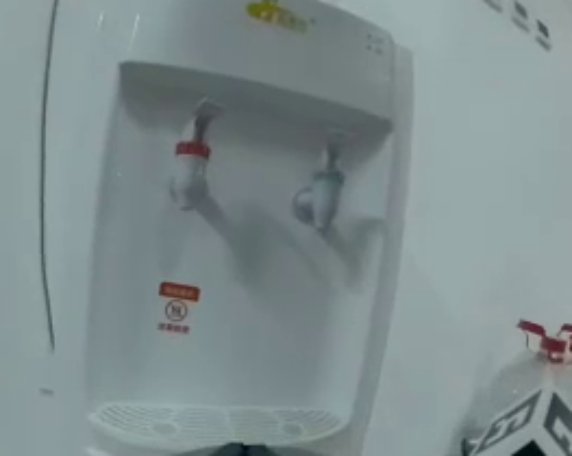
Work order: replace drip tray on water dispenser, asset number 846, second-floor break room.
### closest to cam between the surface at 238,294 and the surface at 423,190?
The nearer one is the surface at 238,294.

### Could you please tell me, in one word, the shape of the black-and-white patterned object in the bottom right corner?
Cube

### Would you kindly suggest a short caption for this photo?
White water dispenser with two taps

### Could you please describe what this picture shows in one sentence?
The picture shows a white water dispenser with two taps, one with a red ring and one with a bluish-grey ring, above a slotted drip tray, with part of a clear bag with red ties and a black-and-white patterned object at the lower right.

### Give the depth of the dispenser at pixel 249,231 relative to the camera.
The depth is 291 mm.

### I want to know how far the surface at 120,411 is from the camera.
It's roughly 224 mm from the lens.

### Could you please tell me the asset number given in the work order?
Asset number 846

